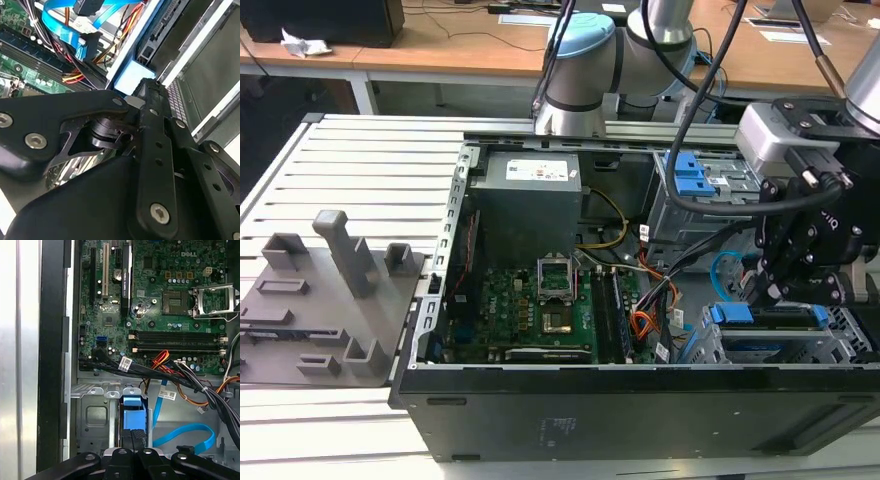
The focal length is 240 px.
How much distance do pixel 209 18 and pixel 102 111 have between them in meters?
0.10

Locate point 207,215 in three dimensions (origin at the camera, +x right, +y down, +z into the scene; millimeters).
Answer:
(27, 29, 73)

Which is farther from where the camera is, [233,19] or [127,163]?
[233,19]

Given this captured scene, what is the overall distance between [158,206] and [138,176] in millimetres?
11

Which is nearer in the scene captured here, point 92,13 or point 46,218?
point 46,218

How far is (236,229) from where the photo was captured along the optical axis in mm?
69

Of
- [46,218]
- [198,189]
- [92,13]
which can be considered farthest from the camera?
[92,13]

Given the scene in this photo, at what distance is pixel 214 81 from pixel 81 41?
15.8 cm

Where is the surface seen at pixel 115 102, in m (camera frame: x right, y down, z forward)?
(-0.002, -0.008, 0.112)

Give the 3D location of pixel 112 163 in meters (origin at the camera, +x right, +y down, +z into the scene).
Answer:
(-0.002, 0.014, 0.082)

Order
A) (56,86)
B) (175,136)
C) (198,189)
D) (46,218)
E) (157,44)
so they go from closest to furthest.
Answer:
(46,218) < (198,189) < (175,136) < (157,44) < (56,86)

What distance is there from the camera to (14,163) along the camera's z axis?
6.6cm

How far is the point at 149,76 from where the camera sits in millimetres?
174

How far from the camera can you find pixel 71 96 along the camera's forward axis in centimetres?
9.9

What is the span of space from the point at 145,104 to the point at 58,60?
223mm

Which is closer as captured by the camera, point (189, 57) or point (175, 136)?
point (175, 136)

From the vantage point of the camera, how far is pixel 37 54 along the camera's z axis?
0.993 ft

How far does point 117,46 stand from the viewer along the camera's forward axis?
9.93 inches

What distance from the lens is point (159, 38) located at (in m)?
0.16

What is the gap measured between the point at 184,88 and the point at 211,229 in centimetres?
24.9

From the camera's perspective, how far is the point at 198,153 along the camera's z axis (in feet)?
0.32

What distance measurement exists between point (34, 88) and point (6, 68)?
44 millimetres

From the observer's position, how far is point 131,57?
0.17m
